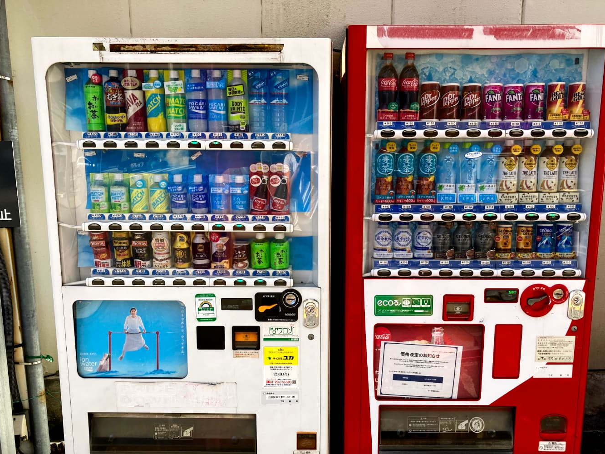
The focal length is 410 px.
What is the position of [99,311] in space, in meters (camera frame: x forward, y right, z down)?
(2.18, -1.06, 0.44)

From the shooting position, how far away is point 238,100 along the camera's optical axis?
2104 millimetres

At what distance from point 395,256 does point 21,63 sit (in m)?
2.74

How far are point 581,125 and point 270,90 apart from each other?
5.07 feet

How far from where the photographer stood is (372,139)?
2.08m

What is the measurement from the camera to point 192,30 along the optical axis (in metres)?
2.73

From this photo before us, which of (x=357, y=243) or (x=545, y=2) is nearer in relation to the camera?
(x=357, y=243)

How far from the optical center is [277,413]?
216 centimetres

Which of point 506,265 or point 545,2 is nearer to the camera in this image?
point 506,265

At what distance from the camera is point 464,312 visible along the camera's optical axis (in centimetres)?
205

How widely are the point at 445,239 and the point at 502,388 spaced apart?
2.72 ft

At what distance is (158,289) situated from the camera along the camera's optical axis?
6.83 ft

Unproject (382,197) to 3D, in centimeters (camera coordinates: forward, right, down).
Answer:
(209, 41, -15)

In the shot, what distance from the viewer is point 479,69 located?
2138mm

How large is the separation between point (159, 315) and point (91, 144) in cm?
92

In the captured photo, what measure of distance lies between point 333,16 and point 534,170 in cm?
161

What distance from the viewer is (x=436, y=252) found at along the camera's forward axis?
221 centimetres

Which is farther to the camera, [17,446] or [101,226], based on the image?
[17,446]

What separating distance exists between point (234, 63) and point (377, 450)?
2.15 m

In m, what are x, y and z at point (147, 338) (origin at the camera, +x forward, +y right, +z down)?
(2.19, -0.82, 0.59)

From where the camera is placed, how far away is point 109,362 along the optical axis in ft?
7.19
